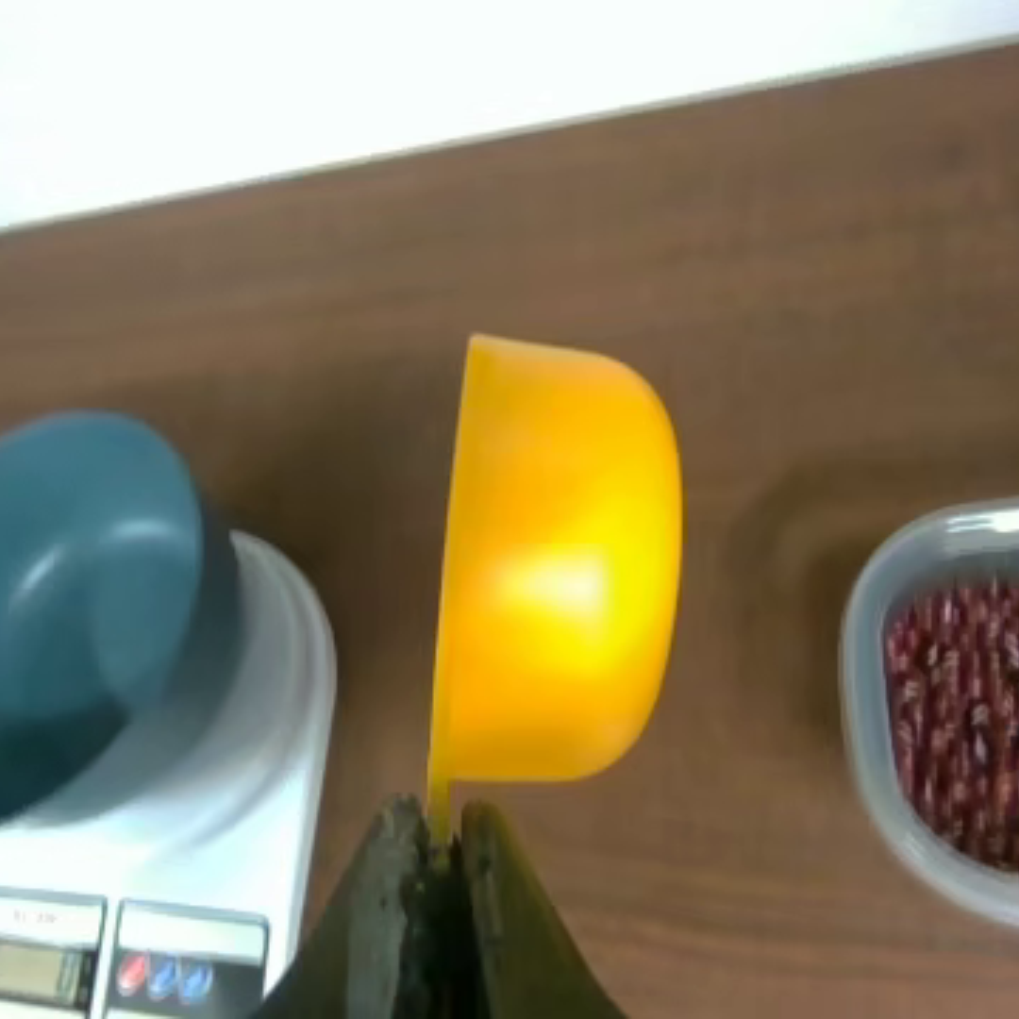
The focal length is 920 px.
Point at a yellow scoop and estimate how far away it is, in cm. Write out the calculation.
Pixel: (564, 485)
Edge pixels: (543, 779), (579, 353)
Span in the image = √((579 - 543)² + (779 - 353)²) = 428 px
Real span ≈ 5.2 cm
Distance = focal length · real span / span in the image = 920 · 5.2 / 428 = 11.2 cm
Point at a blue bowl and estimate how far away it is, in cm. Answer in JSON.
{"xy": [43, 621], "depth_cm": 41.6}
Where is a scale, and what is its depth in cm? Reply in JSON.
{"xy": [137, 904], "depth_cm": 35.7}
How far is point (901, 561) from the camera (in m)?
0.275
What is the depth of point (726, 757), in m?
0.337
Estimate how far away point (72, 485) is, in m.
0.402
